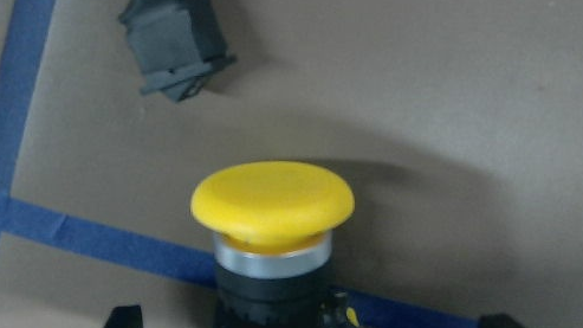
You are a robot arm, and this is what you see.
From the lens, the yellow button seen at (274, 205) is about 12.5 cm away.
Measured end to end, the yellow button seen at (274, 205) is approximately 3.8 cm.
